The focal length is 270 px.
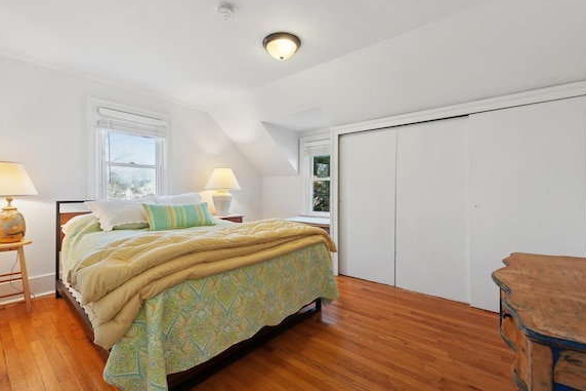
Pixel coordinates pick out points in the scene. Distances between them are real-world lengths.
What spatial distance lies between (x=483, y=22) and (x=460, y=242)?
1.90 metres

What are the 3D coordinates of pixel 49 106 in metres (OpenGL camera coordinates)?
(-2.50, 0.92, -2.73)

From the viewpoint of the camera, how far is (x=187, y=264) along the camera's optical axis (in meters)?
1.40

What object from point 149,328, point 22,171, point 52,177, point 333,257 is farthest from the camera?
point 333,257

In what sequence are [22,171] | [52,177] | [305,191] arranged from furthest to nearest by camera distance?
[305,191]
[52,177]
[22,171]

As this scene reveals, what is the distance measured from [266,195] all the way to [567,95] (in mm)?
3920

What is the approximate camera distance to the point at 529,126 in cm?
235

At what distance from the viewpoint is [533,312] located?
2.38ft

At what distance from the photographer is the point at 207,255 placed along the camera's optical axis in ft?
4.97

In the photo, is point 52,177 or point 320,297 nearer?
point 320,297

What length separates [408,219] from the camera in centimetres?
304

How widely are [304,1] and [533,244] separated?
2.67 m

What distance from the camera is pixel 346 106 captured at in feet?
10.5

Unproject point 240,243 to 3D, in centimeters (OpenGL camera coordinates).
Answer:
(-33, -30, -169)

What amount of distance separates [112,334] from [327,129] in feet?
12.1

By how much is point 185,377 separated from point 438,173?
2772mm

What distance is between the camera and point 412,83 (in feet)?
8.76

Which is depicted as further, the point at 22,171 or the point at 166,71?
the point at 166,71

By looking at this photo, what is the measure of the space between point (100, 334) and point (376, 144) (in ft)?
9.92

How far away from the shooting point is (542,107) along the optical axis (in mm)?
2296

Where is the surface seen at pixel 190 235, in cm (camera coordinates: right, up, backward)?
(-68, -26, -178)

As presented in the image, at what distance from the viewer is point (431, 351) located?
6.14ft
